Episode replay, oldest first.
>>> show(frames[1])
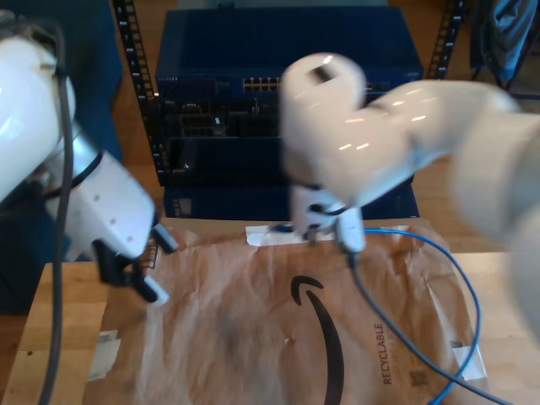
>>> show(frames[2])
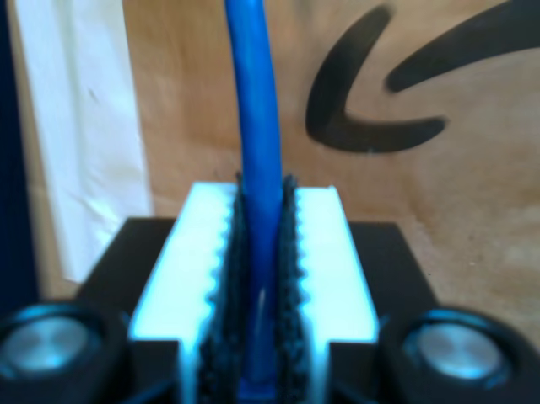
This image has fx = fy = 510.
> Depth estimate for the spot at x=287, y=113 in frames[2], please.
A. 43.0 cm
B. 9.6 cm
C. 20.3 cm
C
